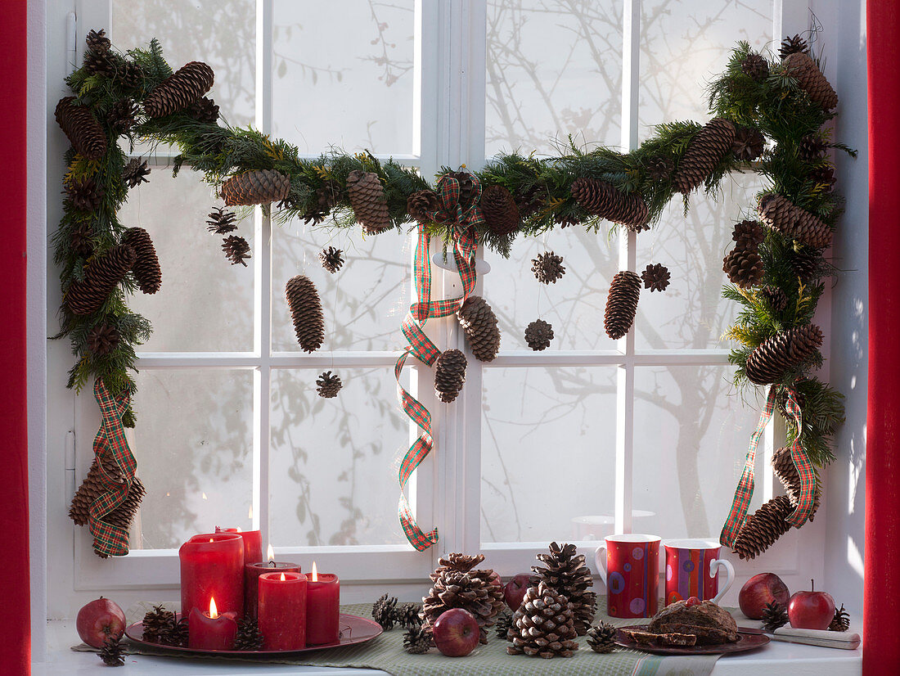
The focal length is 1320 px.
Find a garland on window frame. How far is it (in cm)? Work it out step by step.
Pixel: (528, 205)
Edges: (69, 182), (836, 221)
Span in pixels = sqrt((836 - 69)^2 + (221 - 182)^2) = 768 px
True span ≈ 107.1 cm
Depth = focal length * true span / span in pixels = 1320 * 107.1 / 768 = 184.1 cm
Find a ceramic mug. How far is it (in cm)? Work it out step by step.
Pixel: (630, 574)
Edges: (627, 534), (635, 616)
Span in pixels = sqrt((635 - 627)^2 + (616 - 534)^2) = 82 px
True span ≈ 11.4 cm
Depth = focal length * true span / span in pixels = 1320 * 11.4 / 82 = 183.5 cm
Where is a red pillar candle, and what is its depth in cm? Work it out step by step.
Pixel: (213, 573)
Edges: (213, 533), (219, 613)
Span in pixels = sqrt((219 - 213)^2 + (613 - 533)^2) = 80 px
True span ≈ 10.1 cm
Depth = focal length * true span / span in pixels = 1320 * 10.1 / 80 = 166.7 cm
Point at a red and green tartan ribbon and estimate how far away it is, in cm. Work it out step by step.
Pixel: (419, 335)
Edges: (411, 543), (453, 178)
Span in pixels = sqrt((453 - 411)^2 + (543 - 178)^2) = 367 px
True span ≈ 51.5 cm
Depth = focal length * true span / span in pixels = 1320 * 51.5 / 367 = 185.2 cm
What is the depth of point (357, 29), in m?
2.135
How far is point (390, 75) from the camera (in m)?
2.147
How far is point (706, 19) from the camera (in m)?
2.119
